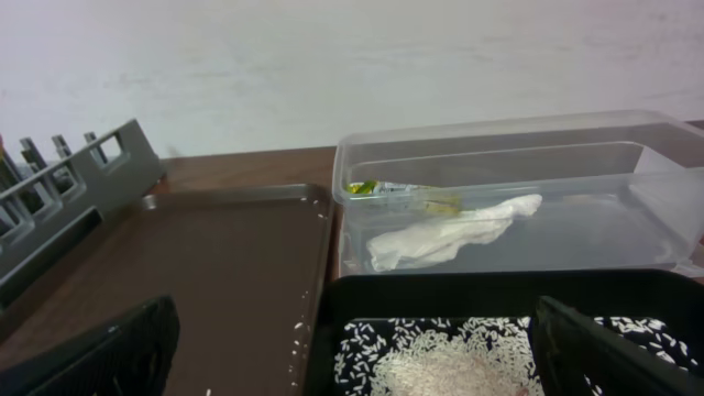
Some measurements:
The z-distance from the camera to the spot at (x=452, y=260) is 0.31 meters.
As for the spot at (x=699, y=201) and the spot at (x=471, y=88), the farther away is the spot at (x=471, y=88).
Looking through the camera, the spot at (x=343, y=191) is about 0.28 meters away.
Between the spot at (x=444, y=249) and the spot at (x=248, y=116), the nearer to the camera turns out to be the spot at (x=444, y=249).
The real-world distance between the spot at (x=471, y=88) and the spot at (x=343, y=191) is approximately 0.38 meters.
